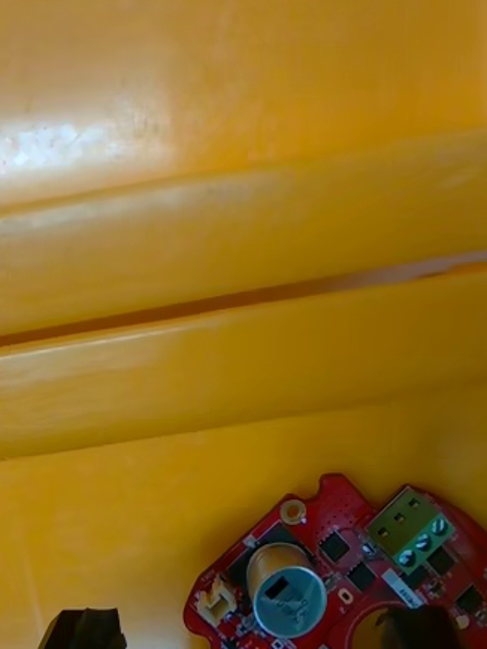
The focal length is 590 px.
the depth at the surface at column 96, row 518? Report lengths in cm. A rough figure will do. around 15 cm
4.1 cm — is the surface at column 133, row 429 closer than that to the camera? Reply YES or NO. NO
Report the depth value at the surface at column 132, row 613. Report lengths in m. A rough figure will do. around 0.15 m
